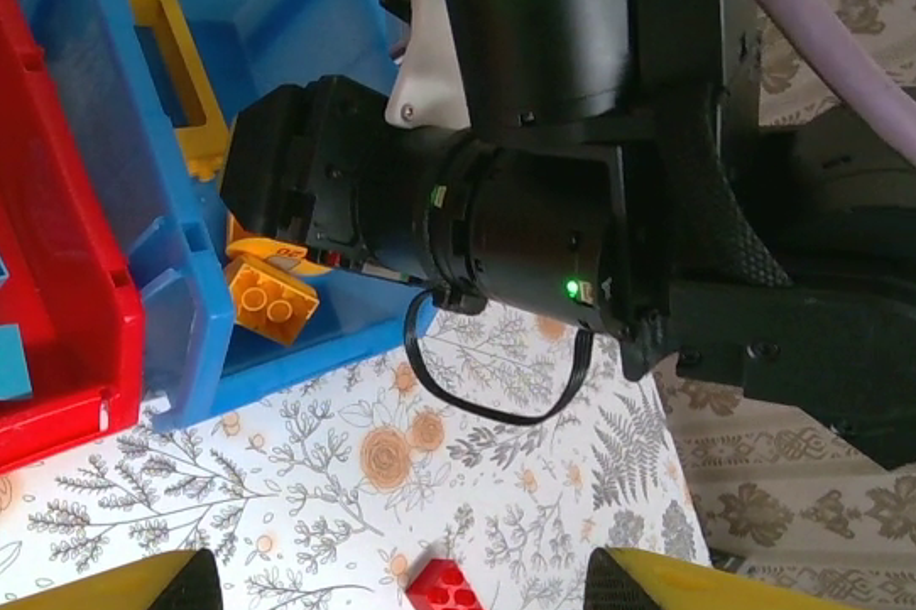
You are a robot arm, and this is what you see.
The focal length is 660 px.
From the point of view of a person staring straight into this camera, is the red bin at (48, 152) toward their left or right?
=> right
If the robot turned its wrist camera as little as possible so that the red bin at (48, 152) just slipped out of view, would it turn left or right?
=> right
